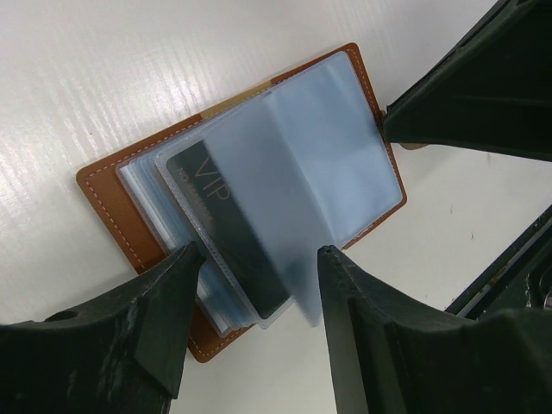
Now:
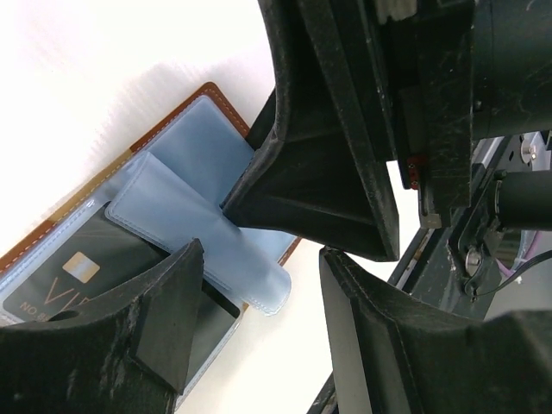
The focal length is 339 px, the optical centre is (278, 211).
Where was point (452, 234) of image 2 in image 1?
[534, 268]
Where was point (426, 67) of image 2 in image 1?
moved
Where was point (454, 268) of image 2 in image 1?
[529, 305]
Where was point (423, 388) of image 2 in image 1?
on the gripper
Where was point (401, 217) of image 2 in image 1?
[492, 231]
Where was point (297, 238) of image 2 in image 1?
[405, 208]
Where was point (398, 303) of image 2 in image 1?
on the gripper
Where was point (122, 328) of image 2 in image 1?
on the gripper
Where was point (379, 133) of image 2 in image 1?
moved
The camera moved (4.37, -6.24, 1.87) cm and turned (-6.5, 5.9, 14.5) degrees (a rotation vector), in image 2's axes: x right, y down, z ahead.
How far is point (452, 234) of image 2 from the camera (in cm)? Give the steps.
Same point in image 1: (534, 268)
Lens distortion: small
Corrected for the turn = (534, 268) rotated by (6.5, -5.9, -14.5) degrees = (484, 170)
Shift in y = 170 - 234 = -64 px
Pixels from centre = 170 - 211 = -41 px
Depth = (focal length * move down - pixels from centre * move ahead) / shift = (339 * (-6.24) - (-41) * 1.87) / (-64) = (-2115.36 - (-76.67)) / (-64) = -2038.69 / (-64) = 31.9 cm
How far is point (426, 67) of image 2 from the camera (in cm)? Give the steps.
Same point in image 1: it moved, so can't triangulate
Depth by eye ≈ 6.8 cm
